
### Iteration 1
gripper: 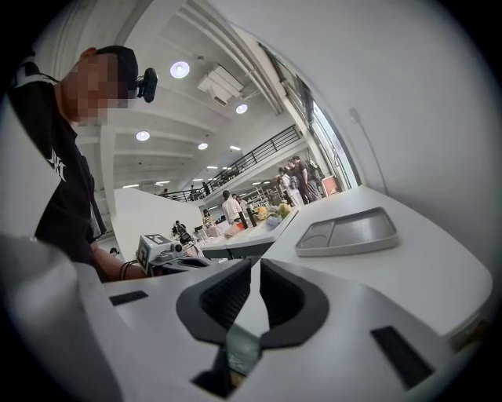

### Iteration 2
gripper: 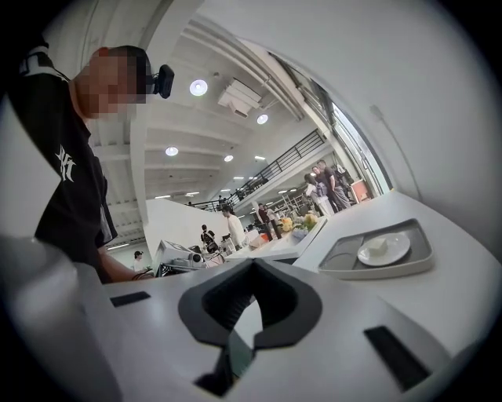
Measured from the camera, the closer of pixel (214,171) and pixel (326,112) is pixel (326,112).
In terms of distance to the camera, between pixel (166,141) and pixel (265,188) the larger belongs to pixel (265,188).
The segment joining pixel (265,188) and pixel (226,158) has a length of 2.60 m.
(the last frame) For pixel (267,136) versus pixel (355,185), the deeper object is pixel (267,136).
